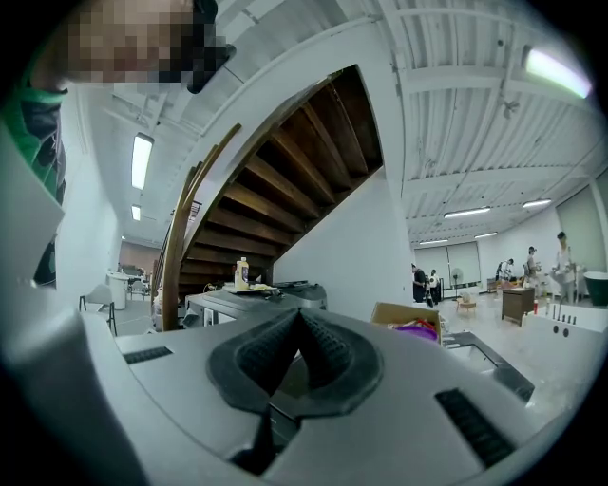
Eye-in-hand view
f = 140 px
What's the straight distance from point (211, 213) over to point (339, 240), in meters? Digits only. 1.41
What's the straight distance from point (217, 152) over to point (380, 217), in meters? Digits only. 1.84
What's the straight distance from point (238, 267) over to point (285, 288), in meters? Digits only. 0.54
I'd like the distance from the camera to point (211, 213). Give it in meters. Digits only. 1.05
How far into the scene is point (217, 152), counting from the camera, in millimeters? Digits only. 1054
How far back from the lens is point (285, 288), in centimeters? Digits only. 130
